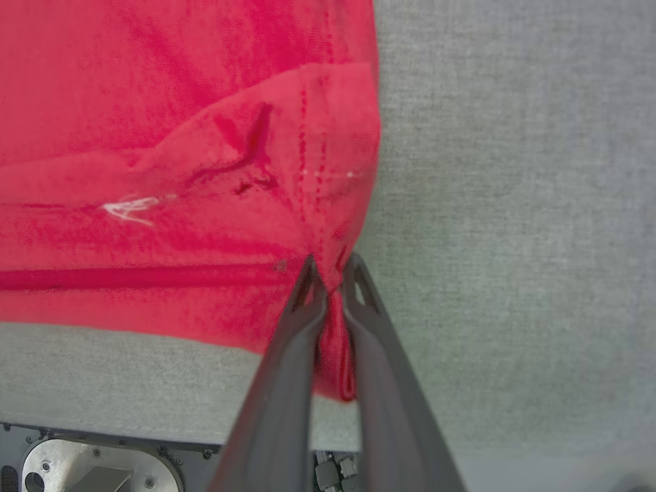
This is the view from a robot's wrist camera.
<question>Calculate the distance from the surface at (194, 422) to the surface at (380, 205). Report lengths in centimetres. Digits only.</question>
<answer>11.1</answer>
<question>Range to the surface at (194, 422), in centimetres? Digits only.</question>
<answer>13.2</answer>
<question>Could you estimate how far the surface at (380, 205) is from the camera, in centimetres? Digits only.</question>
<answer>11.3</answer>
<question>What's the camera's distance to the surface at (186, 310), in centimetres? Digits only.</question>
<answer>12.0</answer>
